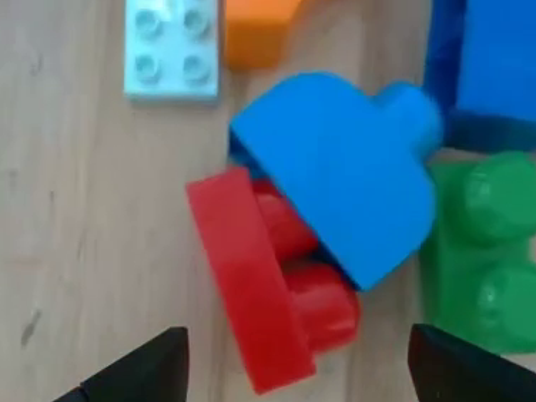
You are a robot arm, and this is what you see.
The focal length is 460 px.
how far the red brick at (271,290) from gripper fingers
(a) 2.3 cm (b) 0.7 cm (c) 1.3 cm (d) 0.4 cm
(a) 2.3 cm
